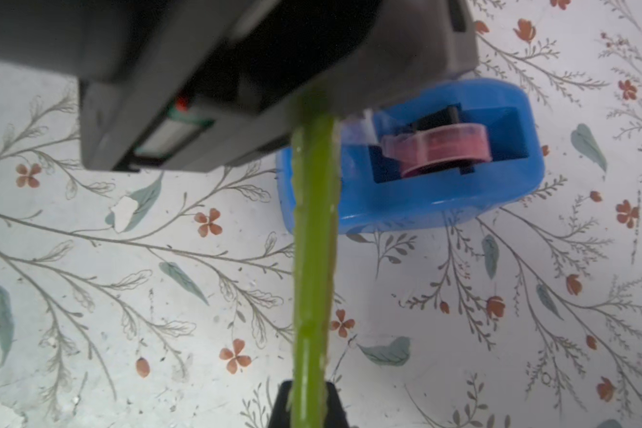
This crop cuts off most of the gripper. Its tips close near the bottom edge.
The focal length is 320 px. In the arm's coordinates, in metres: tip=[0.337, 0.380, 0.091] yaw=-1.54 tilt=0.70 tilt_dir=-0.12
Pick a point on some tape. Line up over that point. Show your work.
Tape: pixel (424, 204)
Spot straight below the gripper: (292, 359)
Error right in the image ≈ 0.050 m
Error up in the image ≈ 0.062 m
Image right, in the arm's axes = (cos(yaw), sin(yaw)) = (cos(-1.54), sin(-1.54)) = (0.031, -1.000)
Image up, in the arm's axes = (-sin(yaw), cos(yaw)) = (1.000, 0.031)
Move = error right × image right + error up × image up = 0.050 × (0.031, -1.000) + 0.062 × (1.000, 0.031) = (0.064, -0.048) m
New position = tip + move = (0.337, 0.380) + (0.064, -0.048) = (0.401, 0.332) m
Length of the move = √(0.064² + (-0.048)²) = 0.080 m
Lined up before moving (within 0.02 m)? 0.080 ≥ 0.02, so no
